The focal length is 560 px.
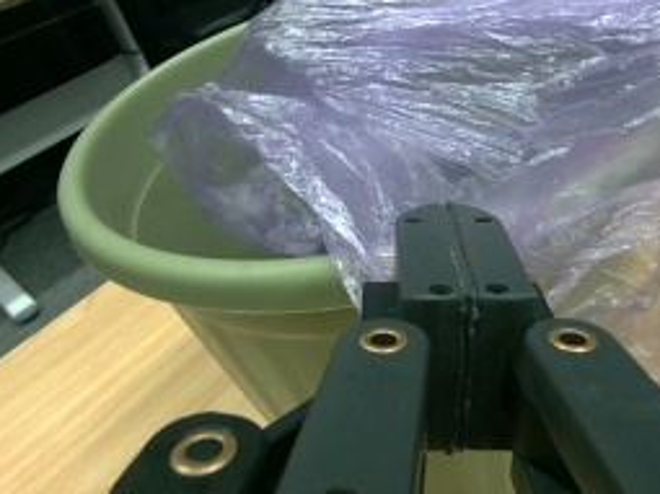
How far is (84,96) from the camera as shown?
1959mm

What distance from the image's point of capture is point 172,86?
0.838 ft

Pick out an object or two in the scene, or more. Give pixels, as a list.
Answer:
- film (630, 78)

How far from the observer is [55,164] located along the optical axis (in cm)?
211.1

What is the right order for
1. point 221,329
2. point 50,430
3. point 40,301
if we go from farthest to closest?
point 40,301 → point 50,430 → point 221,329

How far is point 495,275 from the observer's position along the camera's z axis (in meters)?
0.09

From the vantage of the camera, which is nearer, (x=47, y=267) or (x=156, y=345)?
(x=156, y=345)

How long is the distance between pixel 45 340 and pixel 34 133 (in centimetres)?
162.6

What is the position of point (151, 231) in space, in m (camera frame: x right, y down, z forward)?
(-0.069, -0.006, 0.231)

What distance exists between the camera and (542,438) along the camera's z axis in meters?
0.07

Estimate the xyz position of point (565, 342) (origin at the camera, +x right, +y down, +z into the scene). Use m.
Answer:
(0.032, 0.013, 0.073)

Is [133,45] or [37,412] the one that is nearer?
[37,412]

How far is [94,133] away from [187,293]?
4.35 inches

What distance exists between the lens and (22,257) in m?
1.87

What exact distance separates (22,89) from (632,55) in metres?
2.14

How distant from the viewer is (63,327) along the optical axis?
46.7 cm

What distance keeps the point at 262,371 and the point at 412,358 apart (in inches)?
4.73

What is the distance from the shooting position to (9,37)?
1857 millimetres
